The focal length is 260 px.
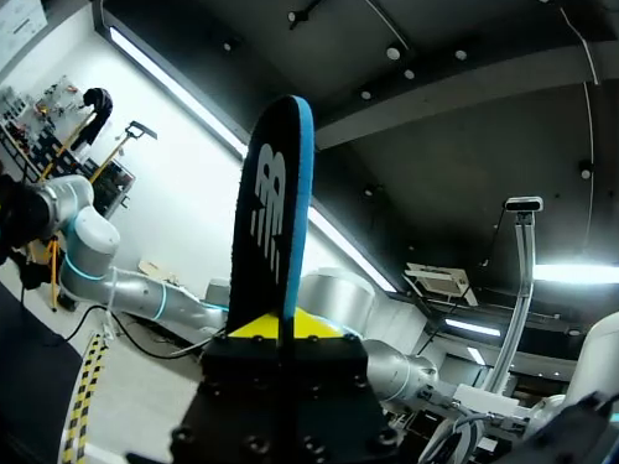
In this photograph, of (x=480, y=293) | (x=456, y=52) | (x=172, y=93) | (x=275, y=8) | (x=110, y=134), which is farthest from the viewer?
(x=480, y=293)

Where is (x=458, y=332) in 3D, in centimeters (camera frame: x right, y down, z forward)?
(330.8, 224.0, 476.6)

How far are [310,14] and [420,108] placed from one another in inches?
52.05

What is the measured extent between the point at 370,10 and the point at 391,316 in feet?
15.599

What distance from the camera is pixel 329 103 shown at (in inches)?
107.43

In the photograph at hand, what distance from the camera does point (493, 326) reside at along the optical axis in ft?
11.938

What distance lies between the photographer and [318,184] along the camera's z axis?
3.442 metres

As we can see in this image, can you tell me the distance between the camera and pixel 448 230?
3458 mm

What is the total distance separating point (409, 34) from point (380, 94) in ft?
2.044

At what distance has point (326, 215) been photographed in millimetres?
3480

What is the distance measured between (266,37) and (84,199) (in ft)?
9.069

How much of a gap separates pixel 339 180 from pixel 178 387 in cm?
321.8

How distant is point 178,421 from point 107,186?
88.61 inches

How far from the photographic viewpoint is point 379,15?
4.898 ft

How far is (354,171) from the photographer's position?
142.78 inches

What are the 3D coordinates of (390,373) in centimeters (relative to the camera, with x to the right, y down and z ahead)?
(15.3, 26.0, 41.4)

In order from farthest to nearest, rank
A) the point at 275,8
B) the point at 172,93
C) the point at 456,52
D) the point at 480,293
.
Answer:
the point at 480,293 > the point at 172,93 > the point at 275,8 > the point at 456,52

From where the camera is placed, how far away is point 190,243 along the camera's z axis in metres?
2.884

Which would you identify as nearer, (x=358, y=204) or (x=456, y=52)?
(x=456, y=52)

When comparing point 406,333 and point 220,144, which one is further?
point 406,333

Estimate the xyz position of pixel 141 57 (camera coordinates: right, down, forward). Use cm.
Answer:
(-194.8, -204.8, 207.6)

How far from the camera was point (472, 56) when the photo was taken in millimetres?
1227
